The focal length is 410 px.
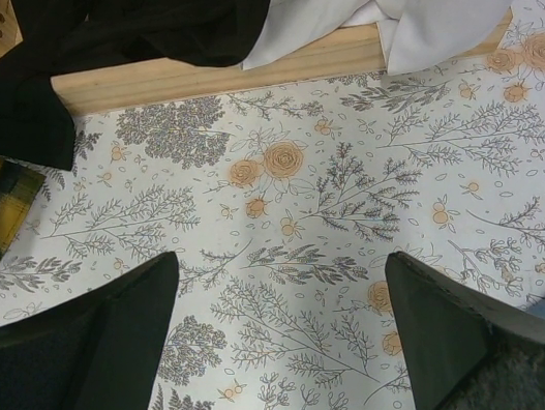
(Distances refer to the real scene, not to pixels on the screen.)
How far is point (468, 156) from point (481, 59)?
0.108 m

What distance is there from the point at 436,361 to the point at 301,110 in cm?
34.3

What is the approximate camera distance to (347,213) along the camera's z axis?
0.374 metres

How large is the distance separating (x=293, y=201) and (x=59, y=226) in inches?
9.51

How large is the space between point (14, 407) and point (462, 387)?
8.5cm

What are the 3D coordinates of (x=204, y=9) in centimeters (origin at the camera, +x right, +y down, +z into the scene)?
(-6.7, -19.1, 40.0)

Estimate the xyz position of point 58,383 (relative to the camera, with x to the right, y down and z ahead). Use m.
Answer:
(-0.039, 0.032, 0.073)

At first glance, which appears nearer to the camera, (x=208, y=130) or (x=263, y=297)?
(x=263, y=297)

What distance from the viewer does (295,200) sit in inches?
15.18

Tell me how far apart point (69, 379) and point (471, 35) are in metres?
0.319

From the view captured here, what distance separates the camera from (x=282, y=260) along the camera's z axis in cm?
37.0

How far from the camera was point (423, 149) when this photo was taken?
38.1 centimetres

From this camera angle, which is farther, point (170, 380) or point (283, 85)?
point (283, 85)

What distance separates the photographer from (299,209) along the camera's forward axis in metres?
0.382

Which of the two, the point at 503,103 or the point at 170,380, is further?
the point at 503,103

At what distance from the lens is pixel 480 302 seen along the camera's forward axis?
0.093m

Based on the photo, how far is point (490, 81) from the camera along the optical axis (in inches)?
15.40

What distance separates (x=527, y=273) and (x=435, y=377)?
0.291m

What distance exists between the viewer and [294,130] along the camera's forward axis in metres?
0.408

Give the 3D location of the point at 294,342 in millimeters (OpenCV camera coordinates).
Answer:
(19, 118, 346)

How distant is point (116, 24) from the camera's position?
39.9cm
